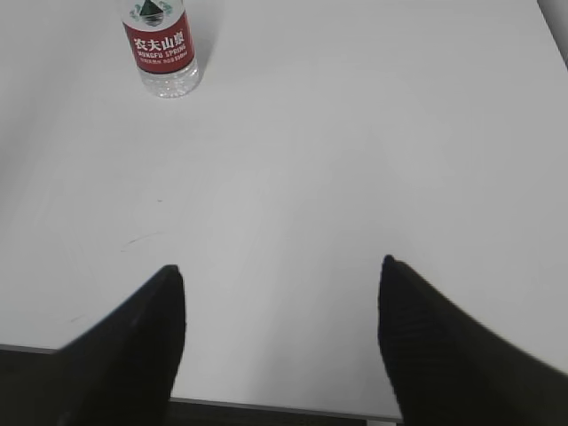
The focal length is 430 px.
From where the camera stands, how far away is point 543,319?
0.337 m

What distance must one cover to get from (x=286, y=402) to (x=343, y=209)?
170 millimetres

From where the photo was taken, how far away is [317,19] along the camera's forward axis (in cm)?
57.6

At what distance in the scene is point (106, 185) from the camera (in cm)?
41.5

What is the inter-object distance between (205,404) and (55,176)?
0.260 meters

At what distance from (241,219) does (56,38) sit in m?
0.369

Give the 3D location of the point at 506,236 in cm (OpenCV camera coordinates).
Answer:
(19.1, 3.4, 38.0)

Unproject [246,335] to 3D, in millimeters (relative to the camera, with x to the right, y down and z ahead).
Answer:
(-30, 105, 330)

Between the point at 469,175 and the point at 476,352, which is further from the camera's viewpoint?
the point at 469,175

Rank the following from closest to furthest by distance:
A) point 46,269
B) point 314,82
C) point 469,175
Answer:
1. point 46,269
2. point 469,175
3. point 314,82

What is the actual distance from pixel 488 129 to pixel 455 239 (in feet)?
0.481

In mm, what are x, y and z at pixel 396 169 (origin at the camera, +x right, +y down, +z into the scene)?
(107, -26, 425)

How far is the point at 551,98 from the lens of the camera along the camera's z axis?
1.587 ft

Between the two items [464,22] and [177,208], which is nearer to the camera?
[177,208]

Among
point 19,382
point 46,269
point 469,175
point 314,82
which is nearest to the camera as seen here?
point 19,382

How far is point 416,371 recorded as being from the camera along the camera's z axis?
9.7 centimetres

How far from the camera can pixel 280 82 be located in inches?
19.80

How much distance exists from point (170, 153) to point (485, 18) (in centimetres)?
44.4

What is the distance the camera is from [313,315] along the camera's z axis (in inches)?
13.36

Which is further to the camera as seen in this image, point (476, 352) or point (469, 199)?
point (469, 199)

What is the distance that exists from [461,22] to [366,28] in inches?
4.91

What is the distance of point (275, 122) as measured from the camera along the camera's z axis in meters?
0.464

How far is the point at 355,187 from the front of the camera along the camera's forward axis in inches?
16.22
